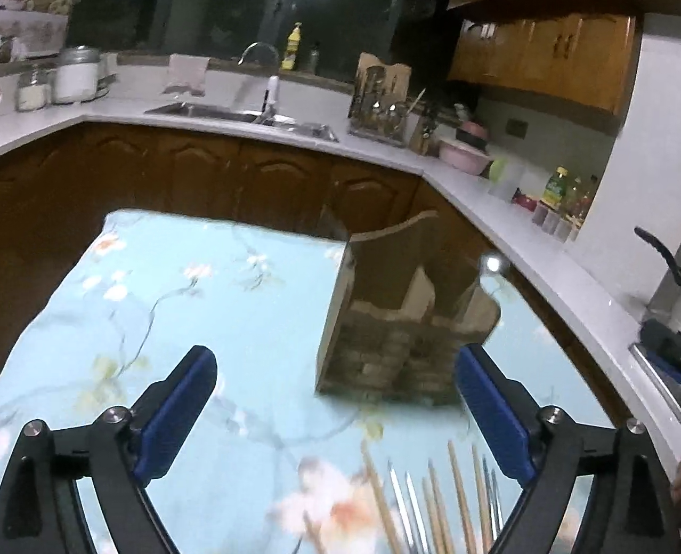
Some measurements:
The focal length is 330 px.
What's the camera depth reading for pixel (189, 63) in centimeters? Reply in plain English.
Pixel (189, 63) is at a depth of 129.3 cm.
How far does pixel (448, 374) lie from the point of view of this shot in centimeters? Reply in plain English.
In this image, the depth of pixel (448, 374) is roughly 31.2 cm.
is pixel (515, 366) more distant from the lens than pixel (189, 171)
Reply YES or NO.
NO
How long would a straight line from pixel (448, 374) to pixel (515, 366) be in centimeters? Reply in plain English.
Going straight from pixel (448, 374) to pixel (515, 366) covers 19.0 cm.
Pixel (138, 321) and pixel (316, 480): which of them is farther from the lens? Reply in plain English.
Of the pair pixel (138, 321) and pixel (316, 480), the one farther out is pixel (138, 321).
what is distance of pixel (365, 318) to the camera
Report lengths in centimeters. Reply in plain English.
In camera coordinates, pixel (365, 318) has a depth of 26.4 cm.
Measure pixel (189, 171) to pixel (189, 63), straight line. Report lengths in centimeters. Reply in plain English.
A string stretched from pixel (189, 171) to pixel (189, 63) would measure 72.5 cm.
